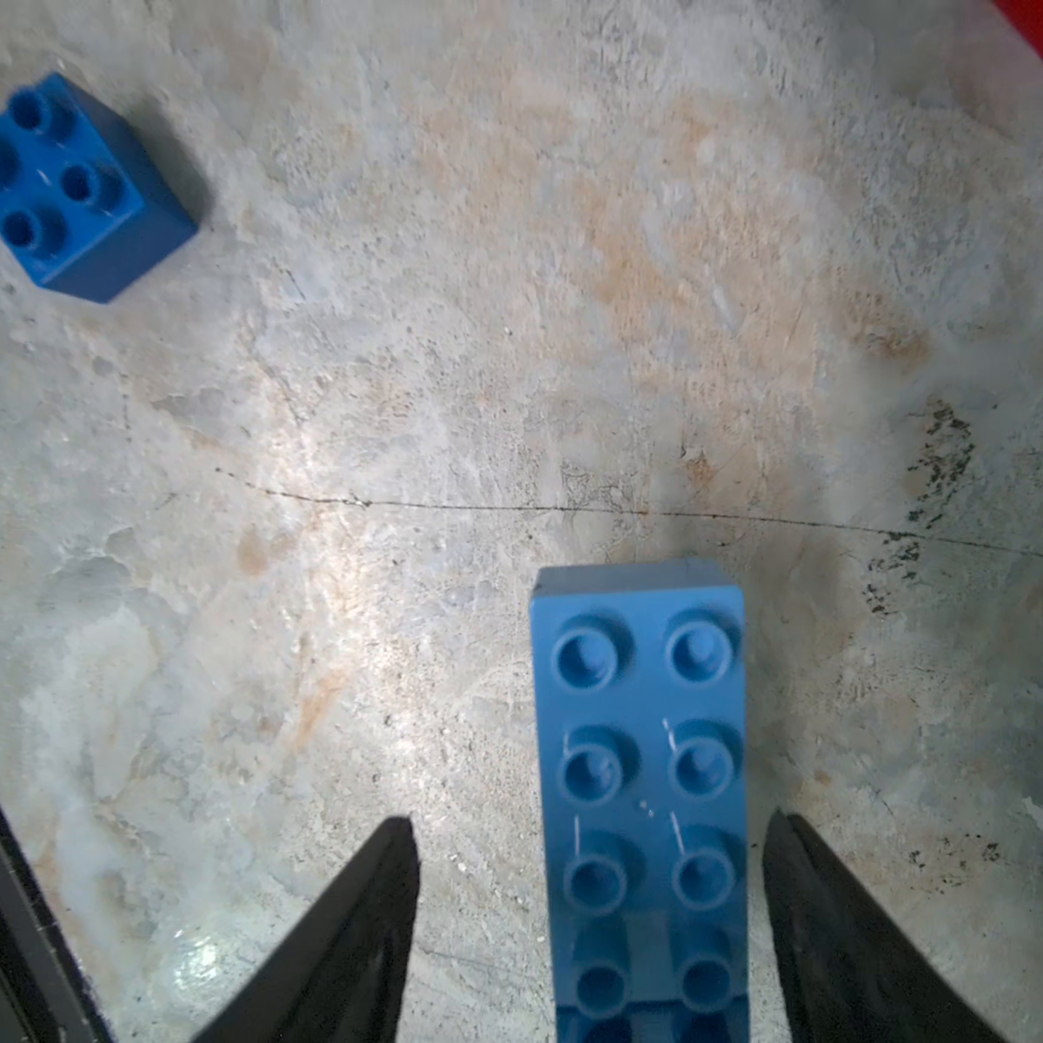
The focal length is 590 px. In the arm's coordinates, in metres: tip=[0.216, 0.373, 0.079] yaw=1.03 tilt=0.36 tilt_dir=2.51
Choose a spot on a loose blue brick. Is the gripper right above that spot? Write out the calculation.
Loose blue brick: at (67, 187)
Spot straight below the gripper: (577, 851)
Error right in the image ≈ -0.110 m
Error up in the image ≈ 0.112 m
Image right, in the arm's axes = (cos(yaw), sin(yaw)) = (cos(1.03), sin(1.03)) = (0.515, 0.857)
Image up, in the arm's axes = (-sin(yaw), cos(yaw)) = (-0.857, 0.515)
Move = error right × image right + error up × image up = -0.110 × (0.515, 0.857) + 0.112 × (-0.857, 0.515) = (-0.153, -0.037) m
Goal = tip + move = (0.216, 0.373) + (-0.153, -0.037) = (0.063, 0.336) m
Length of the move = √((-0.153)² + (-0.037)²) = 0.157 m
Lined up (within 0.02 m)? 0.157 ≥ 0.02, so no
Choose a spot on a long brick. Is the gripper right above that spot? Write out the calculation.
Long brick: at (641, 752)
Spot straight below the gripper: (577, 851)
Error right in the image ≈ 0.008 m
Error up in the image ≈ 0.019 m
Image right, in the arm's axes = (cos(yaw), sin(yaw)) = (cos(1.03), sin(1.03)) = (0.515, 0.857)
Image up, in the arm's axes = (-sin(yaw), cos(yaw)) = (-0.857, 0.515)
Move = error right × image right + error up × image up = 0.008 × (0.515, 0.857) + 0.019 × (-0.857, 0.515) = (-0.012, 0.017) m
Goal = tip + move = (0.216, 0.373) + (-0.012, 0.017) = (0.204, 0.390) m
Length of the move = √((-0.012)² + 0.017²) = 0.021 m
Lined up (within 0.02 m)? 0.021 ≥ 0.02, so no
